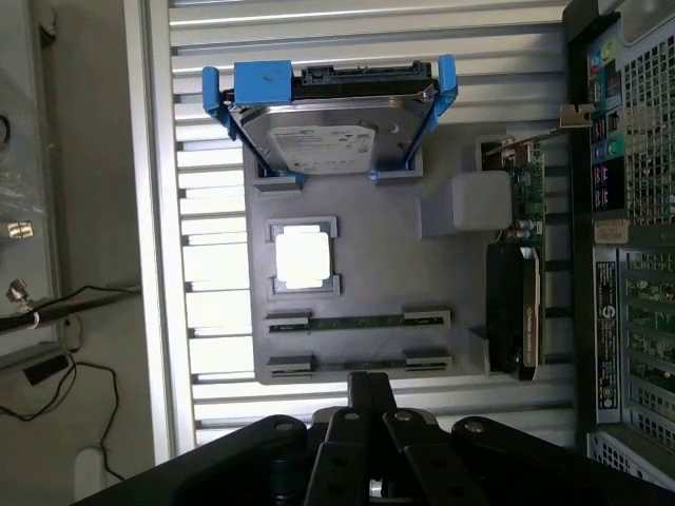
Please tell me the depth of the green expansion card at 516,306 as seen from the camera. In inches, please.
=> It's roughly 10.8 in from the lens.
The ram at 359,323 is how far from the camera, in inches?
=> About 13.4 in.
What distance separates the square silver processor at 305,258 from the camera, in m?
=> It's roughly 0.329 m from the lens.
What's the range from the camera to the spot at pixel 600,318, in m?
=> Roughly 0.328 m from the viewpoint.
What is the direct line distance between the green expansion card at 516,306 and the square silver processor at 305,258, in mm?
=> Best guess: 157 mm.
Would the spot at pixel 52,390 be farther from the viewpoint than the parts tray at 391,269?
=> yep
